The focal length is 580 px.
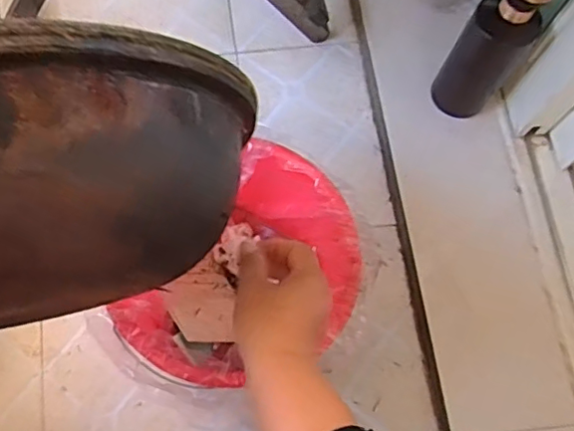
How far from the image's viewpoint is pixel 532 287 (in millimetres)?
805

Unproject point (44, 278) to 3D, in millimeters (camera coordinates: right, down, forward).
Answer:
(-107, 27, 243)

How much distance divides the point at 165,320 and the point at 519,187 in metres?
0.54

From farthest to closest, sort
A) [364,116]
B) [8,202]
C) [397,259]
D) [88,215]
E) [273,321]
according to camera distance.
[364,116]
[397,259]
[273,321]
[88,215]
[8,202]

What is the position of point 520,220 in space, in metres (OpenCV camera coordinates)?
(0.318, 0.010, 0.833)

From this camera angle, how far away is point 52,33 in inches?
8.32

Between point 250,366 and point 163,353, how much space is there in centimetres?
16.9

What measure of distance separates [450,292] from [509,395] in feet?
0.55

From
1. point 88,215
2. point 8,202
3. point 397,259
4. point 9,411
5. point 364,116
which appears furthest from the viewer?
point 364,116

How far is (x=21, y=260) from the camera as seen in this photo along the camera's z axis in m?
0.23

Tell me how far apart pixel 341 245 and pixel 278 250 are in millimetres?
144

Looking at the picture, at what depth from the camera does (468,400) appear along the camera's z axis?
0.82 m

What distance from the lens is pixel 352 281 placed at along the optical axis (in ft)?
1.80

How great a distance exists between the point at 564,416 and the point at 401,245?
0.29 metres

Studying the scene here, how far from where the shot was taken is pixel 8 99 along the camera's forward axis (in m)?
0.21

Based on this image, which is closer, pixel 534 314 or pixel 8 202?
pixel 8 202

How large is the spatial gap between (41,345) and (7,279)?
1.711 ft

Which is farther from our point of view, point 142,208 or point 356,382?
point 356,382

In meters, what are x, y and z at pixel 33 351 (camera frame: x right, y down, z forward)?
(-0.322, 0.173, 0.691)

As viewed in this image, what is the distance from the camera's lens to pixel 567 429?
2.383 feet

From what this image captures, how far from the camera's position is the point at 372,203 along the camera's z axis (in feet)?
2.70

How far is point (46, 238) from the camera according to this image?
229 millimetres

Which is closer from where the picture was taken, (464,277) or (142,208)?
(142,208)
